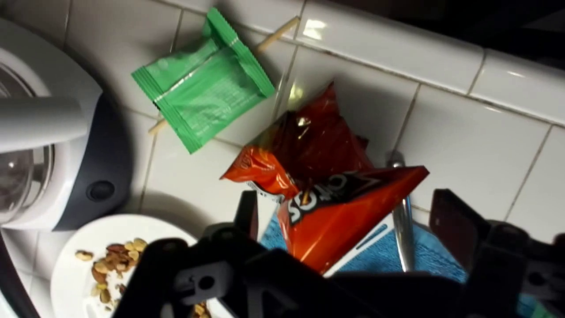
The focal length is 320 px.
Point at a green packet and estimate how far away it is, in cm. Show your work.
Location: (206, 83)
Opposite edges: (161, 113), (247, 47)
Size in the image = √((247 - 161)² + (113 - 47)²) = 108 px
True size ≈ 10.0 cm
Depth = focal length × true size / size in the image = 320 × 10.0 / 108 = 29.6 cm
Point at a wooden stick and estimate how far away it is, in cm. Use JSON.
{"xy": [259, 49], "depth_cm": 28.9}
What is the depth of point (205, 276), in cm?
11.2
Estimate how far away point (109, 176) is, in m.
0.311
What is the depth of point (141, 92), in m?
0.317
